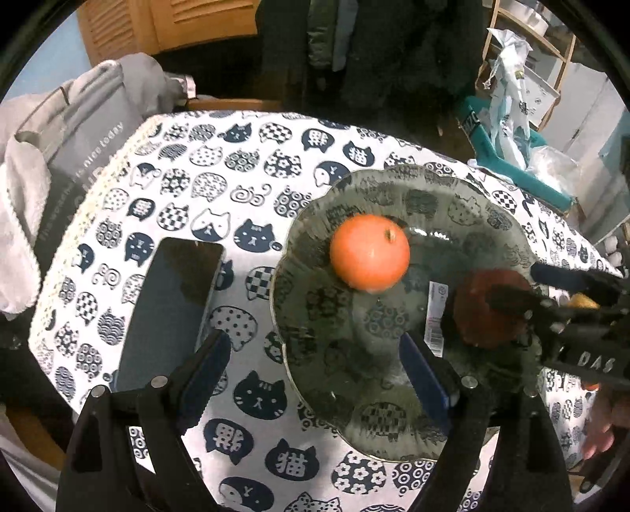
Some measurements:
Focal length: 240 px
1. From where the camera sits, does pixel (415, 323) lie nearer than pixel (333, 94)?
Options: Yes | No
Yes
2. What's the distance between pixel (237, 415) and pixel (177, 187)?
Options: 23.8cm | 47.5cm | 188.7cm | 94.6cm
23.8cm
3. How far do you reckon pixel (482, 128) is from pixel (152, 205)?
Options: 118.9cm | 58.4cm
58.4cm
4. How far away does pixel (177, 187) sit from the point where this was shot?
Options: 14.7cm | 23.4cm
23.4cm
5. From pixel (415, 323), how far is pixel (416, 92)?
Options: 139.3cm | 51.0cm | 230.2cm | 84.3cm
51.0cm
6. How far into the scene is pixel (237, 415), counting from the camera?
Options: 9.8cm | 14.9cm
14.9cm
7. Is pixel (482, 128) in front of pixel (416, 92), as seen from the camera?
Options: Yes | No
Yes
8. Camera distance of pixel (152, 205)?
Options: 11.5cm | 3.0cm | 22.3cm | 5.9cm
22.3cm
